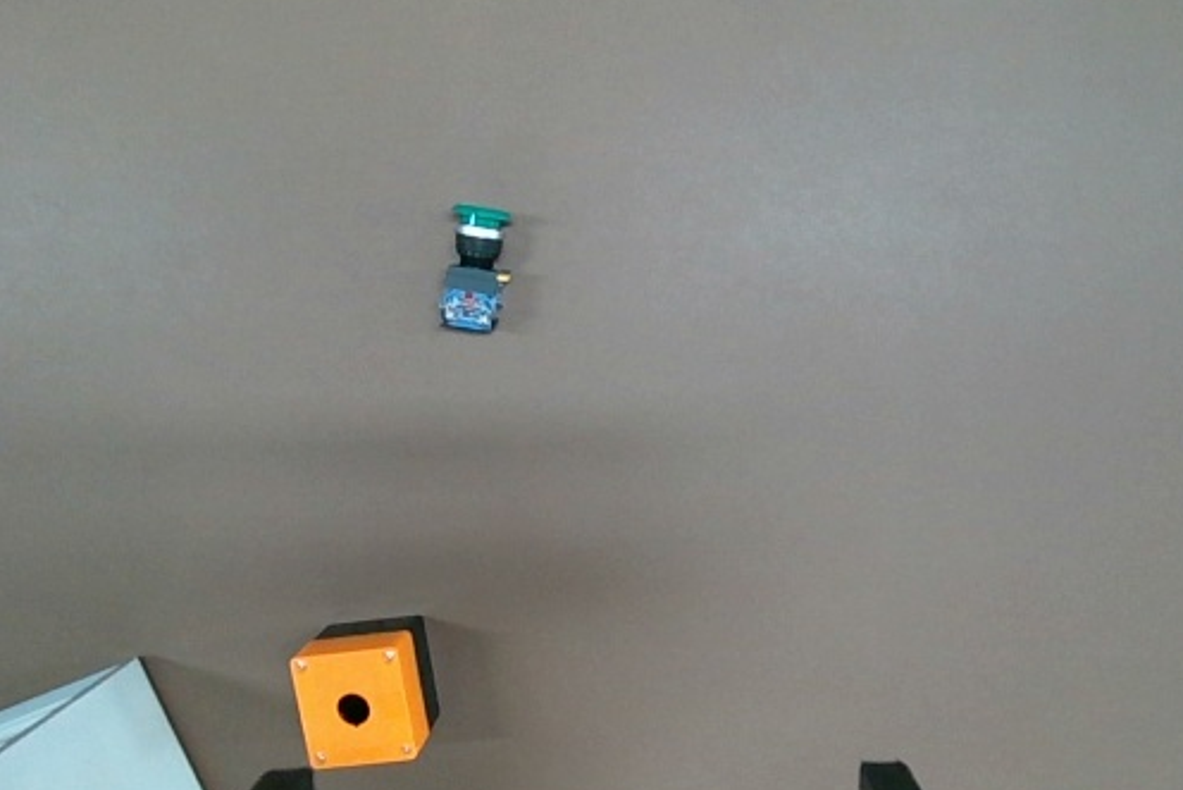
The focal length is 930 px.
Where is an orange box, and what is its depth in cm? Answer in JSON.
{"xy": [366, 690], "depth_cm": 59.4}
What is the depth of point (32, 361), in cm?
63.0
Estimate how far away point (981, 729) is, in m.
0.65
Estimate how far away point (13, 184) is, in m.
0.61
